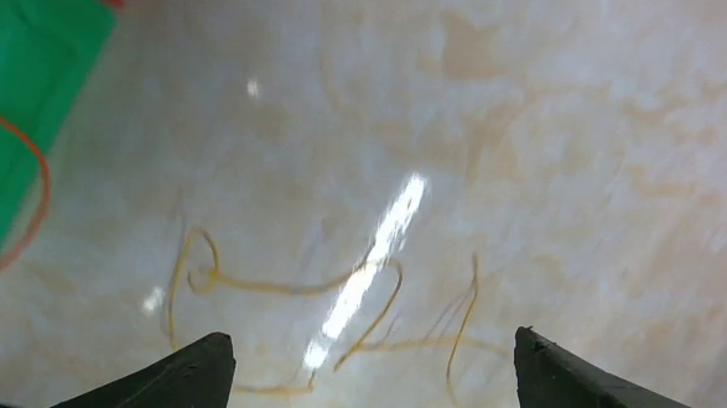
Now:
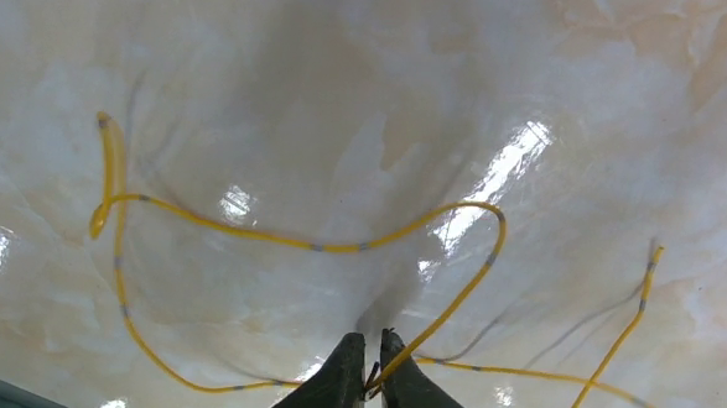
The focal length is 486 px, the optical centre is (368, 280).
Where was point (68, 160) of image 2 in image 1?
[150, 269]
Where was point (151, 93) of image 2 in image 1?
[197, 226]
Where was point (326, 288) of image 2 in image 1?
[303, 316]
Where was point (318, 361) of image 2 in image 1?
[304, 363]
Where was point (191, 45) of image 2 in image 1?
[218, 199]
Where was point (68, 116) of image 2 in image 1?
[151, 246]
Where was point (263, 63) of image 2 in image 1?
[256, 202]
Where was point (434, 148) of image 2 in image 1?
[349, 228]
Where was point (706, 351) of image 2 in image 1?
[522, 309]
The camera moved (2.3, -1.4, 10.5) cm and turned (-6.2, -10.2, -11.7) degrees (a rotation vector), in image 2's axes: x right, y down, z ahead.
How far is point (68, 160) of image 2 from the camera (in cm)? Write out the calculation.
In image 1: (150, 269)
Lens distortion: small
With the camera's turn undone = (150, 269) rotated by (6.2, 10.2, 11.7) degrees = (256, 185)
Disparity in x = 256 - 68 = 188 px
Pixels from centre = 256 - 368 = -112 px
Depth = (focal length * move right - pixels from centre * move ahead) / disparity = (486 * 2.3 - (-112) * 10.5) / 188 = (1117.8 - (-1176)) / 188 = 2293.8 / 188 = 12.2 cm
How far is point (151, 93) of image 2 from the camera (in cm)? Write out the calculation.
In image 1: (197, 226)
Lens distortion: small
With the camera's turn undone = (197, 226) rotated by (6.2, 10.2, 11.7) degrees = (306, 151)
Disparity in x = 306 - 151 = 155 px
Pixels from centre = 306 - 368 = -62 px
Depth = (focal length * move right - pixels from centre * move ahead) / disparity = (486 * 2.3 - (-62) * 10.5) / 155 = (1117.8 - (-651)) / 155 = 1768.8 / 155 = 11.4 cm
